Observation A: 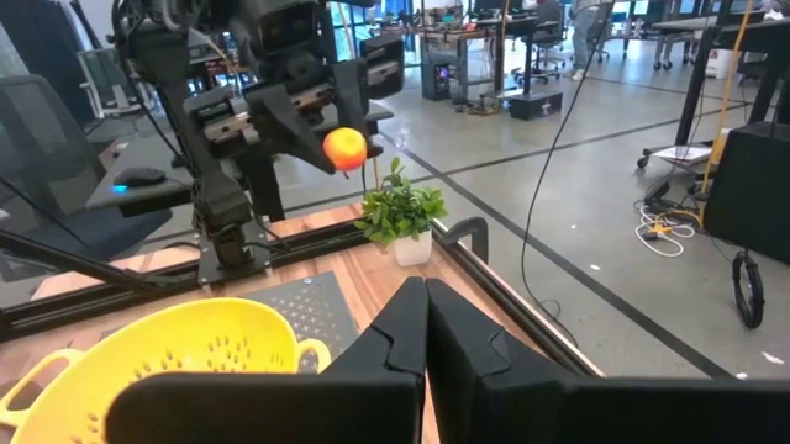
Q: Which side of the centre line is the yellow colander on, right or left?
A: left
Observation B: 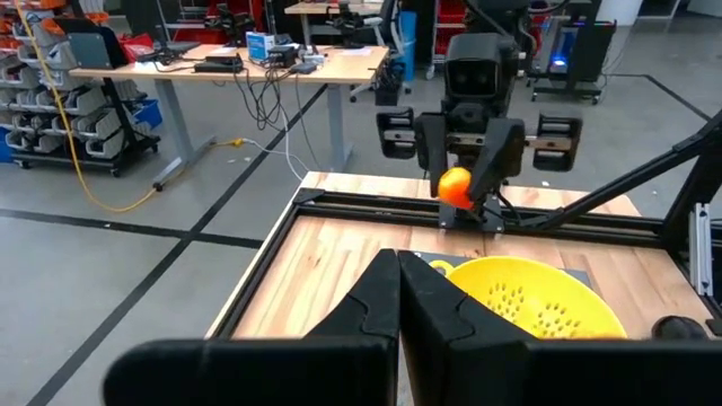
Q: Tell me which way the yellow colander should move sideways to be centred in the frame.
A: left
